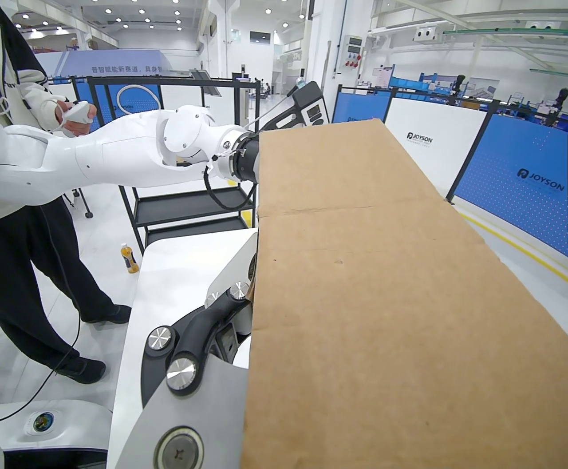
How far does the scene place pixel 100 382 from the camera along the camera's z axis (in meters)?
0.883

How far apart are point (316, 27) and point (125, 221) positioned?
4.016 m

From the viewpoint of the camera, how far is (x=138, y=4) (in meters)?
3.956

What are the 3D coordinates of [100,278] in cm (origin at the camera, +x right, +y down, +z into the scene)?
(-109.5, 29.8, 137.3)

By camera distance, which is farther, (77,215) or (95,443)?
(77,215)

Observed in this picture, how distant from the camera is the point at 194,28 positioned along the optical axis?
443.8 centimetres

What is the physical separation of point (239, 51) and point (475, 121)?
14.575 ft

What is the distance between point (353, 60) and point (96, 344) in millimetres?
4696

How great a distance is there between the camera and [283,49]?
183.39 inches

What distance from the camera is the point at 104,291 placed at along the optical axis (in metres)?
1.297

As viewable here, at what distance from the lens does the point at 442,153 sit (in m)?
2.554

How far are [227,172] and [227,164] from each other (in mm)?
15

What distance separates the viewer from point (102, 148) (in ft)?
1.022

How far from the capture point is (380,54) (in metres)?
4.697

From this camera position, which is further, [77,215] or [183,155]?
[77,215]

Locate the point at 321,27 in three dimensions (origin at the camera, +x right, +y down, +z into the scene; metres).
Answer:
(0.803, -3.193, 3.112)
